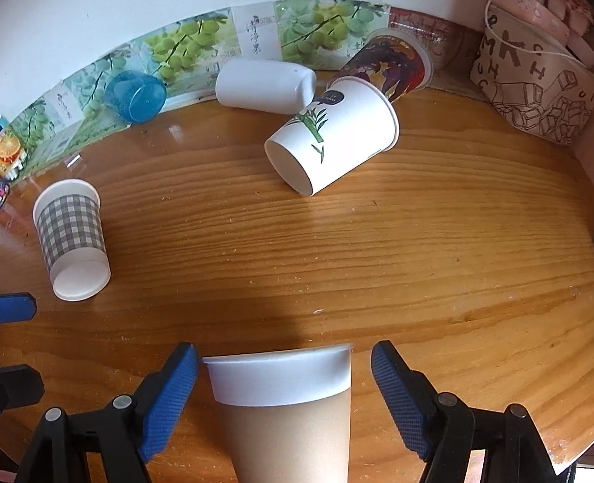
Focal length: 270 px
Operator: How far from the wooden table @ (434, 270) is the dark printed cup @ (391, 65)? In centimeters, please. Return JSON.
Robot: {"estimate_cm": 19.5}
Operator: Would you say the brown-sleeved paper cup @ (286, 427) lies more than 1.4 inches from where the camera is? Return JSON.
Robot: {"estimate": true}
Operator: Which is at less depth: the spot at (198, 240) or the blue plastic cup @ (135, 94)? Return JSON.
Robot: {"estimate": "spot at (198, 240)"}
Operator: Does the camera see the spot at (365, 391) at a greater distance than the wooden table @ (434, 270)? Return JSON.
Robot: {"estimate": false}
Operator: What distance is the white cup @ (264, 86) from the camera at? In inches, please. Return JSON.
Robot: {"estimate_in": 9.0}
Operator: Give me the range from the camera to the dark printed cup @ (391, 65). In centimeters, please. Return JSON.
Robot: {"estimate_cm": 21.1}
